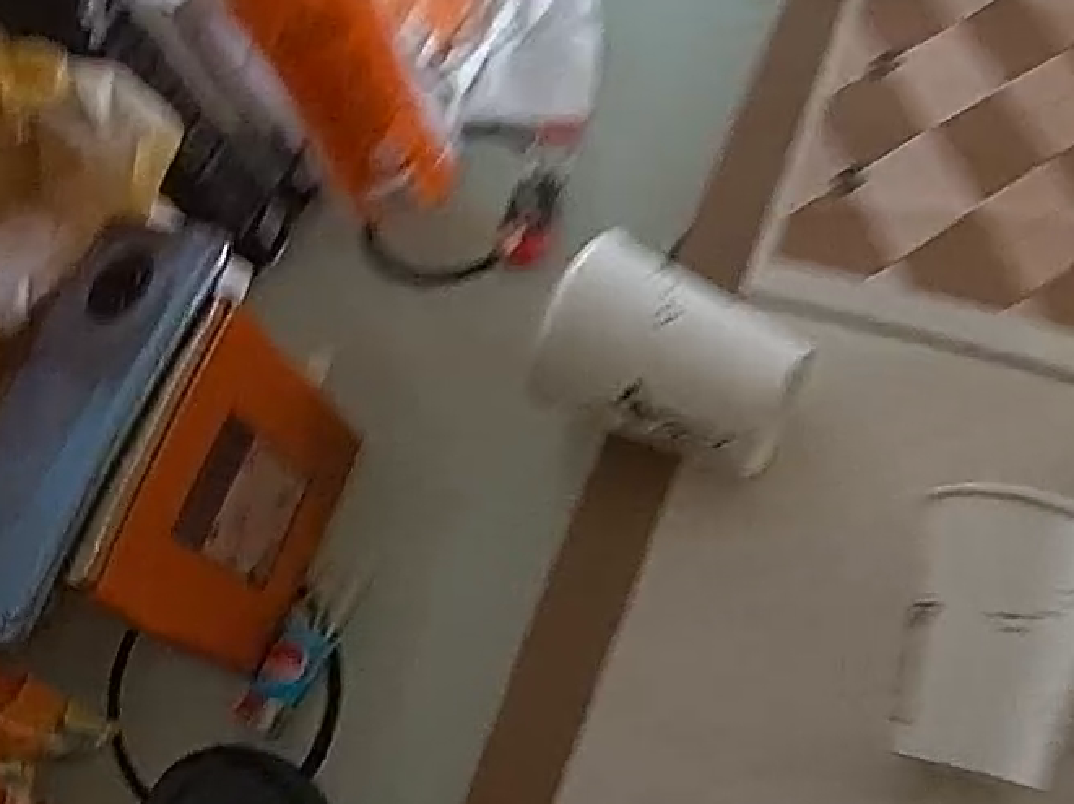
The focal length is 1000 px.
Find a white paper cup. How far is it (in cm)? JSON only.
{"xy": [1022, 567], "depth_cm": 29.6}
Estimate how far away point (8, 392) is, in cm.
31.0
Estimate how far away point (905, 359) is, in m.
0.40
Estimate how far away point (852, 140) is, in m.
0.44
